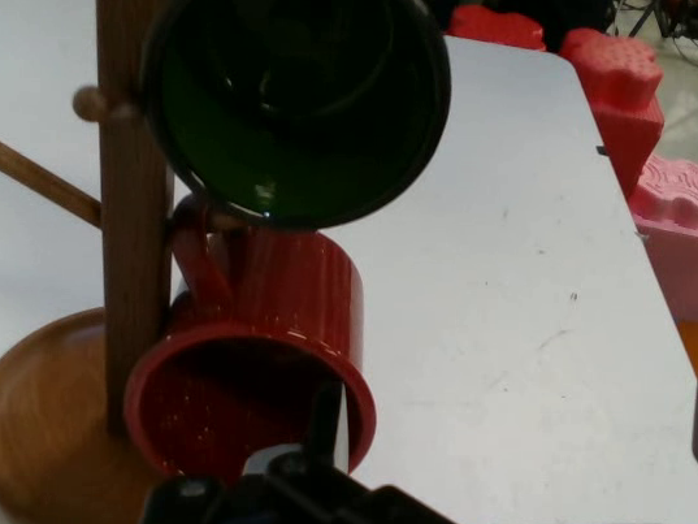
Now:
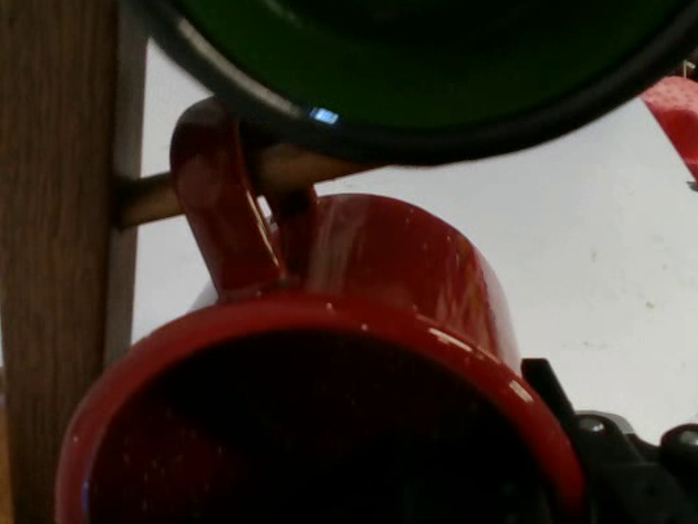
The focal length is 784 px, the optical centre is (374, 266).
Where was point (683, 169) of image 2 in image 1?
[596, 135]
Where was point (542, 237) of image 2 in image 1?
[468, 201]
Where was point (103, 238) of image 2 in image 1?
[158, 253]
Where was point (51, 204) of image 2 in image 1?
[133, 238]
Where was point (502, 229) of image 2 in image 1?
[437, 196]
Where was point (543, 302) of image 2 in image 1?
[461, 253]
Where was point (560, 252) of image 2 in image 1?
[480, 213]
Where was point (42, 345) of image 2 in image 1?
[128, 305]
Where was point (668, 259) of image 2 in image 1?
[565, 215]
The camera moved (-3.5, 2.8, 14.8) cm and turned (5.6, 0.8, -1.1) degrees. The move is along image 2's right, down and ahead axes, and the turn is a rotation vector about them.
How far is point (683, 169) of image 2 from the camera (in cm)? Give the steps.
Match in image 1: (596, 135)
Lens distortion: small
Corrected for the turn = (596, 135) rotated by (-5.6, -0.8, 1.1) degrees = (584, 217)
Shift in x = 584 − 683 = -99 px
Pixels from centre = 584 − 374 = 210 px
Depth = (focal length × move right − pixels from centre × move ahead) / shift = (784 × (-3.5) − 210 × 14.8) / (-99) = (-2744 − 3108) / (-99) = -5852 / (-99) = 59.1 cm
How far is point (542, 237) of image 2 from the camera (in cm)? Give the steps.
Match in image 1: (468, 201)
Lens distortion: small
Corrected for the turn = (468, 201) rotated by (-5.6, -0.8, 1.1) degrees = (457, 280)
Shift in x = 457 − 542 = -85 px
Pixels from centre = 457 − 374 = 83 px
Depth = (focal length × move right − pixels from centre × move ahead) / shift = (784 × (-3.5) − 83 × 14.8) / (-85) = (-2744 − 1228.4) / (-85) = -3972.4 / (-85) = 46.7 cm
